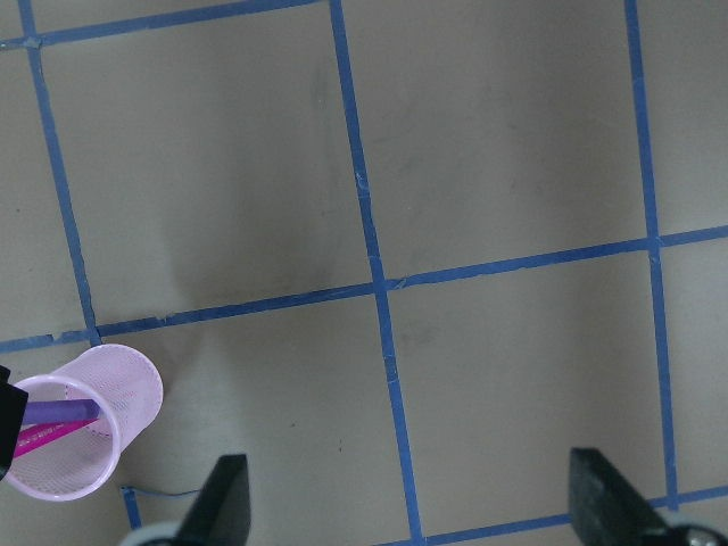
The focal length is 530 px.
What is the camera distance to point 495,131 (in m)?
0.438

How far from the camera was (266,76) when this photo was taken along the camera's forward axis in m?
0.427

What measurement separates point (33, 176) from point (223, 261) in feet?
0.551

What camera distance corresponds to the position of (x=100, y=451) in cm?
42.7

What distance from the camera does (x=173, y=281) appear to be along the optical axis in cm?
44.7

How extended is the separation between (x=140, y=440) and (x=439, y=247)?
1.019 feet

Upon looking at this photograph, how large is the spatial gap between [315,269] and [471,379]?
0.167 meters

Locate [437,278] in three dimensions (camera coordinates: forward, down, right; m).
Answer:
(0.453, 0.004, 0.061)

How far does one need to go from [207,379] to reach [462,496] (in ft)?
0.823

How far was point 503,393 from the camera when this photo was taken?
18.41 inches

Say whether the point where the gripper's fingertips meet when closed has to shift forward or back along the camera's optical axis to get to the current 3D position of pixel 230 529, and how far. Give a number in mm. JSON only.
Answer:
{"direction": "back", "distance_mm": 34}

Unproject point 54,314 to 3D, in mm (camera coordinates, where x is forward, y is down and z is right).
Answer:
(447, 35, -264)

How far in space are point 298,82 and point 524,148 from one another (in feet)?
0.636

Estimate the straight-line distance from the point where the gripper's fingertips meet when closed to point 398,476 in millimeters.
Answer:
339

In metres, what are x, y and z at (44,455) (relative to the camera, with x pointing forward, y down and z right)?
(0.395, 0.137, -0.241)

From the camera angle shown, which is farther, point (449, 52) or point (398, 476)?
point (398, 476)

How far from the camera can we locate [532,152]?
1.447 feet

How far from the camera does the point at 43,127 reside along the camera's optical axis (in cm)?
42.7

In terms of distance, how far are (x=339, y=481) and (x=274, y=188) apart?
26.5 centimetres

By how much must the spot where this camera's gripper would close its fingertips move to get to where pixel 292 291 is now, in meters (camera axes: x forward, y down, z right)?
(0.291, -0.042, -0.074)

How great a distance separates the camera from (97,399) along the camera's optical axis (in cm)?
36.0

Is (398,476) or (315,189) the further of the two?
(398,476)

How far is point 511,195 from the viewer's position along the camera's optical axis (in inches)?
17.53

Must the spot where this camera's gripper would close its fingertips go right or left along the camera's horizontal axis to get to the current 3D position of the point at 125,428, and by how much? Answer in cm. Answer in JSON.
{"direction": "left", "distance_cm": 18.4}

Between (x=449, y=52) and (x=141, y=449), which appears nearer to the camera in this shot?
(x=449, y=52)
